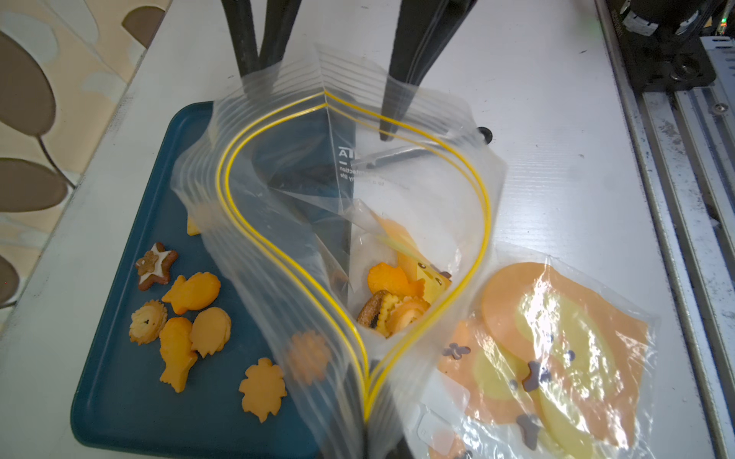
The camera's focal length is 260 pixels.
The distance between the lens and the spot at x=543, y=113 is 29.1 cm.
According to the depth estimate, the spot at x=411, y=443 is 21.1 cm from the camera.
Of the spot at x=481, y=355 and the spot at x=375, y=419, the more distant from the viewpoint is the spot at x=481, y=355.
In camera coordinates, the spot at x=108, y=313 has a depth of 27.9 cm.
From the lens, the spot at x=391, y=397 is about 7.7 cm away.
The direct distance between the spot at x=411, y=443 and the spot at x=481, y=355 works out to 8.9 cm.
